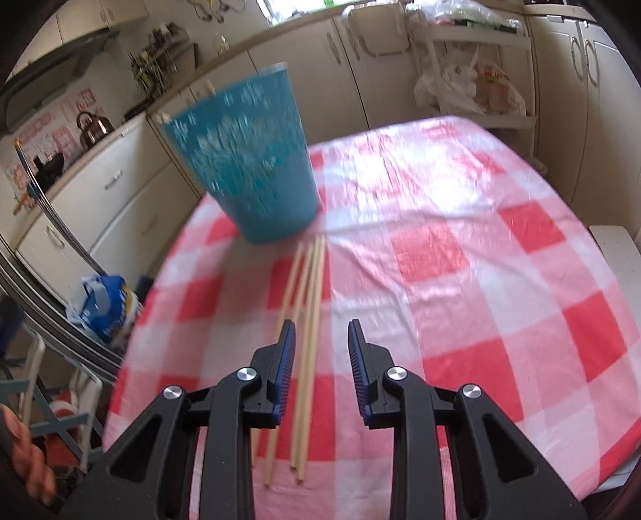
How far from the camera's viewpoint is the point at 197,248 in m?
0.30

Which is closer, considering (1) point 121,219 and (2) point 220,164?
(2) point 220,164

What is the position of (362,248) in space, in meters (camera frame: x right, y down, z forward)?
(0.035, -0.017, 0.210)

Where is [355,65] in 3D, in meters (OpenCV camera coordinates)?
(0.126, -0.755, 0.681)

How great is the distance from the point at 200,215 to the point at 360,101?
80.1 cm

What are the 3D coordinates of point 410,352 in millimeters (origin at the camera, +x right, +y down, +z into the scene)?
(54, 52, 138)

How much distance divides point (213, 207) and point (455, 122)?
0.43 meters

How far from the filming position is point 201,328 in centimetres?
20.5

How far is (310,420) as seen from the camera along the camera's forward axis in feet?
0.42

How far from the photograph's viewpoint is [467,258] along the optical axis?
0.550 ft

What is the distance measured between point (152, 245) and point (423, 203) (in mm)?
1374

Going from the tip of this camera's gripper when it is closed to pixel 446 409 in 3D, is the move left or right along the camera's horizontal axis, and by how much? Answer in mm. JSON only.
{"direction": "right", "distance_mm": 40}

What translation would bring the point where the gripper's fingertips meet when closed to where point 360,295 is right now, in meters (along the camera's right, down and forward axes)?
(0.027, -0.016, 0.051)

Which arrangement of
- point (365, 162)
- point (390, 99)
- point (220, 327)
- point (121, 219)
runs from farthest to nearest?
1. point (121, 219)
2. point (390, 99)
3. point (365, 162)
4. point (220, 327)

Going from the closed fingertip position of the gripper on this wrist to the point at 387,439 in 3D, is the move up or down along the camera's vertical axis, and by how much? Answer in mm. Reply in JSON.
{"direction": "down", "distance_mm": 57}

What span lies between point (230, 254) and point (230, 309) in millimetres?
78

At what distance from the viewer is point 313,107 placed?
87.1 cm

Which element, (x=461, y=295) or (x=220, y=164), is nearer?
(x=461, y=295)

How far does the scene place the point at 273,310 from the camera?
7.71 inches

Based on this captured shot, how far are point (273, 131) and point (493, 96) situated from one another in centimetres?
83.8

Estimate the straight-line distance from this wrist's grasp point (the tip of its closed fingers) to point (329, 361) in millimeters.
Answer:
34

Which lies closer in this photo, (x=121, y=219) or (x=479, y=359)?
(x=479, y=359)

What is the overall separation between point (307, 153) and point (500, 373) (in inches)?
9.59

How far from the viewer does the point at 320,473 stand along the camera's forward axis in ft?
0.34

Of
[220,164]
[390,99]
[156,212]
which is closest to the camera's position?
[220,164]

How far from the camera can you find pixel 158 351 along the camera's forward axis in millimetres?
200

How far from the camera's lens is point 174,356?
7.50 inches
